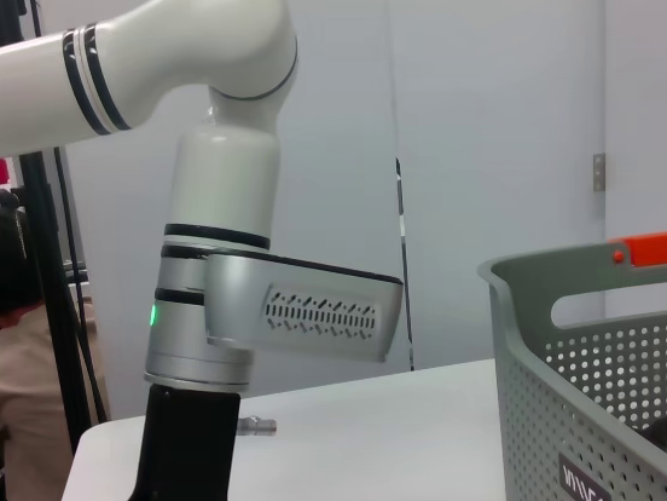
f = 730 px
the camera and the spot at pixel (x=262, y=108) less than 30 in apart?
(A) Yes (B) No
A
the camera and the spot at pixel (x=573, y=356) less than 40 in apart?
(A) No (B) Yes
B
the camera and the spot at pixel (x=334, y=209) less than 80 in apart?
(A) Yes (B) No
A
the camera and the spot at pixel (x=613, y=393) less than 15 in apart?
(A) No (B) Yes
A
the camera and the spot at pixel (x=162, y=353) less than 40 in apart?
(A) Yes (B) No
A
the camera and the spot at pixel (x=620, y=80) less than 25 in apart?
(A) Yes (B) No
B
